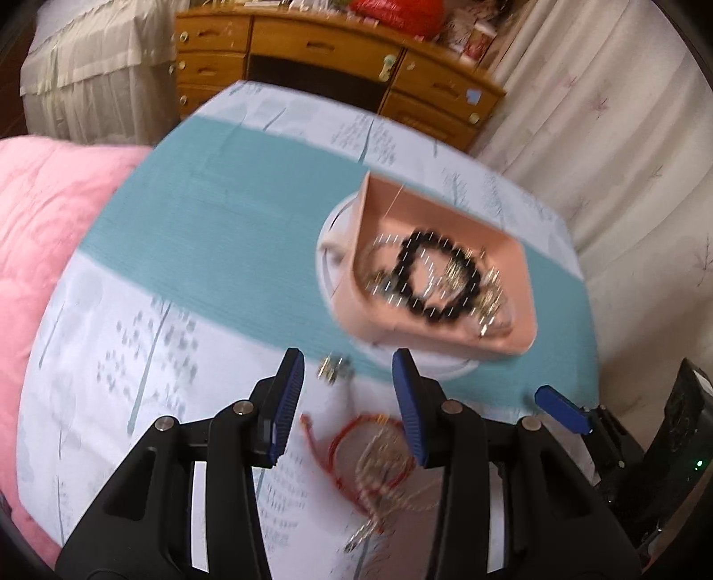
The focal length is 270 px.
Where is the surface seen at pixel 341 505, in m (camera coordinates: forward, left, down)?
(0.141, 0.005, 0.152)

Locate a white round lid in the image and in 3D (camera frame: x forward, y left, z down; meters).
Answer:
(428, 358), at (0.208, -0.064, 0.062)

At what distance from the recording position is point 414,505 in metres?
0.150

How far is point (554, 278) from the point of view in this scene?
31.6cm

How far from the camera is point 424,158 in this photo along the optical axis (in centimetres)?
34.6

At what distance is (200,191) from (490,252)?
1.000ft

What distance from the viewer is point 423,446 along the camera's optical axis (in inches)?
2.60

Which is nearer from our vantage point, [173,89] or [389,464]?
[389,464]

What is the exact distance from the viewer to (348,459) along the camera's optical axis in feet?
0.520

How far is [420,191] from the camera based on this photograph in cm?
30.5

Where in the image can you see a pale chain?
(384, 481)

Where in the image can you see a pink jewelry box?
[378,307]

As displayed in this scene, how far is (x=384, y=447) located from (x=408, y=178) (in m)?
0.285

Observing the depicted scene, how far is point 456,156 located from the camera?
380 millimetres

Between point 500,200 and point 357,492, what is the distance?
41.0 centimetres

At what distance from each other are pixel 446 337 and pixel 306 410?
4.17 inches

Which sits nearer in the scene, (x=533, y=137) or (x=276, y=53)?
(x=533, y=137)

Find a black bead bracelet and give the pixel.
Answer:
(439, 276)

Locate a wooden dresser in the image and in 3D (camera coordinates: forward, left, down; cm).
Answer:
(321,59), at (67.7, 9.3, -73.2)

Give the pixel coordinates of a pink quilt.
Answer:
(40, 233)

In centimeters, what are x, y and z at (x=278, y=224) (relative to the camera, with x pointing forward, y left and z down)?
(23.0, 6.1, -5.0)

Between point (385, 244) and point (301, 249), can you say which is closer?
point (301, 249)

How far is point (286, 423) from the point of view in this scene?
82 mm
